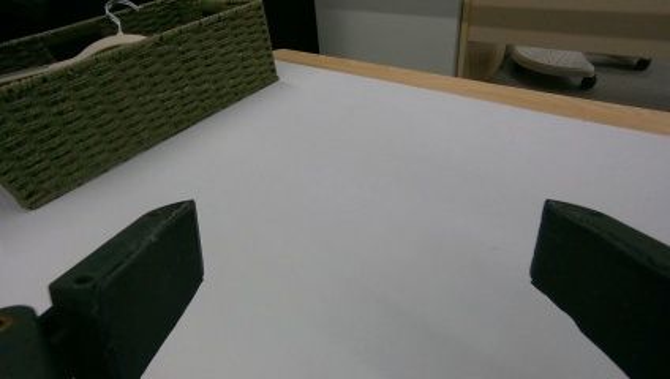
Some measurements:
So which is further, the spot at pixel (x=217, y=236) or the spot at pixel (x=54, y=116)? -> the spot at pixel (x=54, y=116)
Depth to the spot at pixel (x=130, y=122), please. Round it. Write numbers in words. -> forty-one centimetres
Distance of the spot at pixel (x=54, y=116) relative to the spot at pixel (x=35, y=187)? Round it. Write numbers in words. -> eight centimetres
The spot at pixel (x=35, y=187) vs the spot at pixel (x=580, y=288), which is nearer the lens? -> the spot at pixel (x=580, y=288)
